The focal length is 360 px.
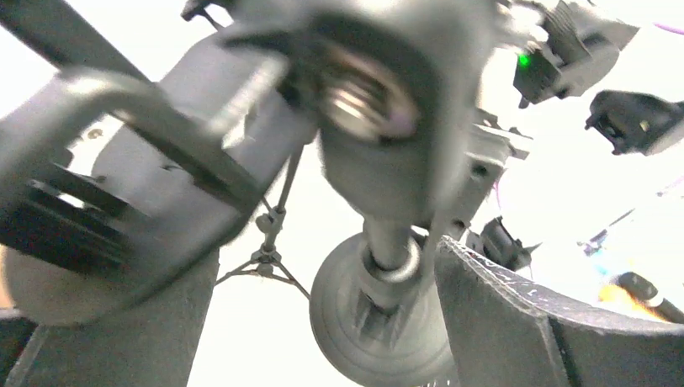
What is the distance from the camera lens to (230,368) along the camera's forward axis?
1.483 ft

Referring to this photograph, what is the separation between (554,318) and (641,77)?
1.188 ft

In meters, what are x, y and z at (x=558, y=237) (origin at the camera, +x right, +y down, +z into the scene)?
(0.509, 0.104, 0.848)

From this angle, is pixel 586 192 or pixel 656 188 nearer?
pixel 656 188

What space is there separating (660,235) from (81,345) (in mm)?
1245

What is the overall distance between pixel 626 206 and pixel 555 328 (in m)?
0.91

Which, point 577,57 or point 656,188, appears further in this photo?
point 656,188

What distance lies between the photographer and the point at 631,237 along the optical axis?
2.560 feet

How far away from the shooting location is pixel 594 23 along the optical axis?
0.729 feet

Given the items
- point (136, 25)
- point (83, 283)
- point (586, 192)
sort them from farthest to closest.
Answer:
point (586, 192) > point (136, 25) > point (83, 283)

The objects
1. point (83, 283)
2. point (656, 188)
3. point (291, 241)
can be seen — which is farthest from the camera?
point (656, 188)

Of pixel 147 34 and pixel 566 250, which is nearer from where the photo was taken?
pixel 147 34

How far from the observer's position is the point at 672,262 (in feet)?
3.16

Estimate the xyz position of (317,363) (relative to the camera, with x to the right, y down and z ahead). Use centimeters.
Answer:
(-3.3, 23.2, 48.9)

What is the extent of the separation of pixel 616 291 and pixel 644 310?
59 millimetres

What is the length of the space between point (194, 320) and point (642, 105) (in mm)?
506

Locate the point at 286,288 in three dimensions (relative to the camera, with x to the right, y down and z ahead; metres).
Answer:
(-0.085, 0.145, 0.550)

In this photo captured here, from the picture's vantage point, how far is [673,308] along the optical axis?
0.70 metres

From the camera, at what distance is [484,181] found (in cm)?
16.3

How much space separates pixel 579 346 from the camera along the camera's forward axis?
5.8cm

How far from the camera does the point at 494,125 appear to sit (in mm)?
169

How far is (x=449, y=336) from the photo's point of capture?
12.8cm

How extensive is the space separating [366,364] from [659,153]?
0.42 m
